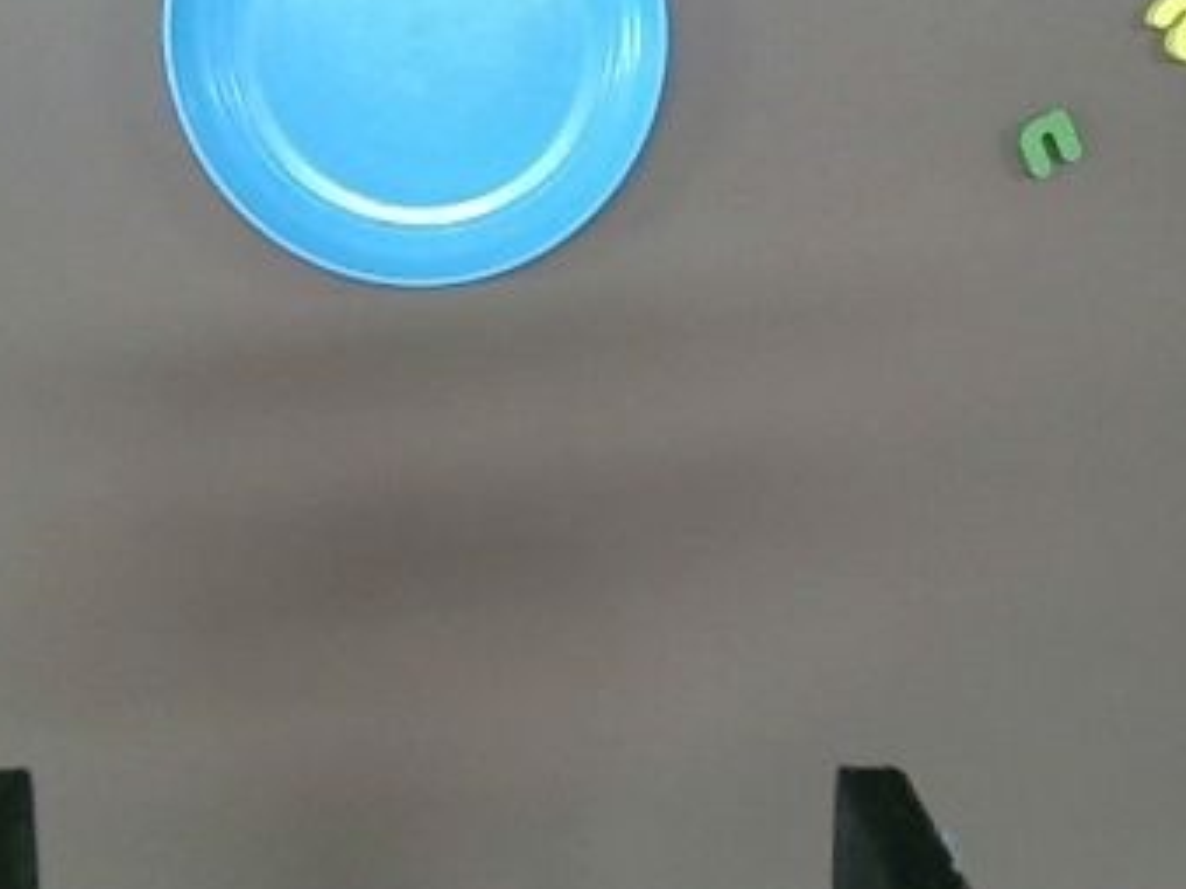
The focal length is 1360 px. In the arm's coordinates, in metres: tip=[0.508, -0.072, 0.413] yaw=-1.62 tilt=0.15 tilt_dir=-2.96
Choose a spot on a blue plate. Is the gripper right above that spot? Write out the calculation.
Blue plate: at (418, 22)
Spot straight below the gripper: (465, 209)
Gap right in the picture: about -0.017 m
Gap up in the picture: about 0.076 m
Picture right, in the arm's axes = (cos(yaw), sin(yaw)) = (cos(-1.62), sin(-1.62)) = (-0.049, -0.999)
Picture up, in the arm's axes = (-sin(yaw), cos(yaw)) = (0.999, -0.049)
Move = gap right * picture right + gap up * picture up = -0.017 * (-0.049, -0.999) + 0.076 * (0.999, -0.049) = (0.077, 0.013) m
Goal = tip + move = (0.508, -0.072) + (0.077, 0.013) = (0.585, -0.059) m
Length of the move = sqrt(0.077^2 + 0.013^2) = 0.078 m
Lined up (within 0.02 m)? 0.078 >= 0.02, so no
